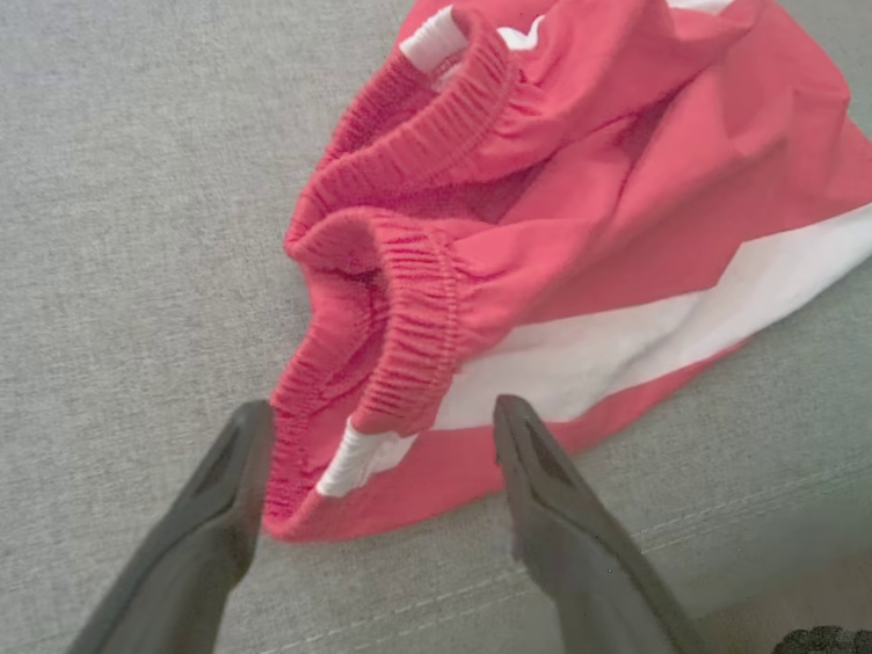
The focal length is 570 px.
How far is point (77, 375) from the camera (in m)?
0.163
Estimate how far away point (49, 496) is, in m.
0.153
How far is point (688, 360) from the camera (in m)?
0.193
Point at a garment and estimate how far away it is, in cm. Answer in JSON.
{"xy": [600, 186], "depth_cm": 15.7}
